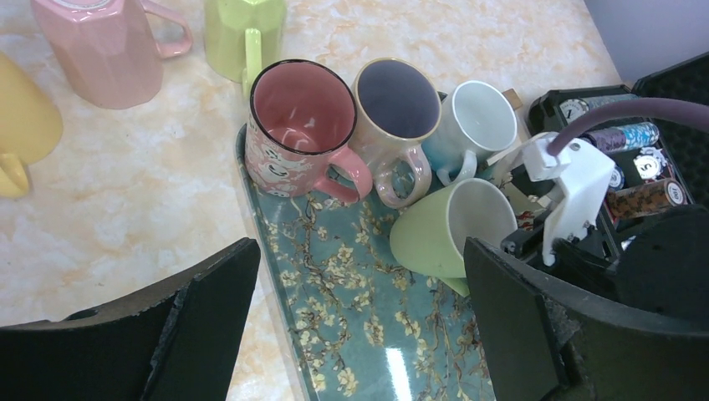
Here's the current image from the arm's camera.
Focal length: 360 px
(1) Tell me if the pink mug seen at [303, 109] is on the right or left side of the gripper as shown in the photo.
1. right
2. left
Solution: 2
(2) which way does the light green mug seen at [466, 210] need to move to get to the pink mug seen at [303, 109]? left or right?
1. left
2. right
Solution: 1
(3) Keeping the gripper still, would the white mug seen at [491, 117] need to go left to be in line with it?
1. No
2. Yes
Solution: 2
(4) With a reach of 10 centimeters from the fingertips, would the gripper be unable to touch the yellow mug seen at [242, 21] without moving the arm?
1. No
2. Yes
Solution: 2
(5) Which way, up or down in the image, would the white mug seen at [491, 117] have to slide to end up at the light green mug seen at [466, 210]?
1. up
2. down
Solution: 2
(6) quick one: in the image, would the yellow mug seen at [242, 21] go down or up to get to the pink mug seen at [303, 109]?
1. down
2. up
Solution: 1
